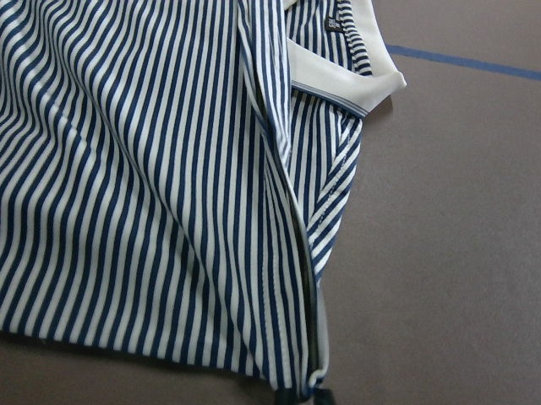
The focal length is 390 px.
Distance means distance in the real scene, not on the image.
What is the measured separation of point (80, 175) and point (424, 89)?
23.5cm

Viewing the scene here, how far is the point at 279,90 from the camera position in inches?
9.23

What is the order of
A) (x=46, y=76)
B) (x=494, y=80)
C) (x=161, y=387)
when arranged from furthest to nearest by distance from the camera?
1. (x=494, y=80)
2. (x=46, y=76)
3. (x=161, y=387)

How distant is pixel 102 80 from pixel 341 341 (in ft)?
0.654

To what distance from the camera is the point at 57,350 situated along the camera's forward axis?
0.168 metres

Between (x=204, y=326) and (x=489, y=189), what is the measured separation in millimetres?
190

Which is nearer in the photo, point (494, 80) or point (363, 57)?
point (363, 57)

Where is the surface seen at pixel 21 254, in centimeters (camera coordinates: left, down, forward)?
(11.9, 2.5, 18.6)

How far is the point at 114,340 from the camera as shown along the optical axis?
17.2cm

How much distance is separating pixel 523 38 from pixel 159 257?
35.1cm

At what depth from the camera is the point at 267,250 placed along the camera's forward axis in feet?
0.640

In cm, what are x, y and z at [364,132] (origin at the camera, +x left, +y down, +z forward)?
(-6.1, -4.5, 25.5)

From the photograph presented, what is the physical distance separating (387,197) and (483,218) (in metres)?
0.058

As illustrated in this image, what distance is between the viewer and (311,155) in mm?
232

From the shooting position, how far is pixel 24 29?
254 millimetres

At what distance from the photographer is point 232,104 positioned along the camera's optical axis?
241mm

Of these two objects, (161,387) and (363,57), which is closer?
(161,387)

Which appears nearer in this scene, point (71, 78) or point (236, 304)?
point (236, 304)

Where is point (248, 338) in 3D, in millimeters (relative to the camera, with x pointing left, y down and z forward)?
(11, 62, 175)

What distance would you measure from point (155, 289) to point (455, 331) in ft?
0.483

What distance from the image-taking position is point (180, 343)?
17.4 centimetres

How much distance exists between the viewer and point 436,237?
0.721 ft

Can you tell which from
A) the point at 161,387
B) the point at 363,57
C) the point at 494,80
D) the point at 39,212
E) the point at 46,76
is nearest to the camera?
the point at 161,387
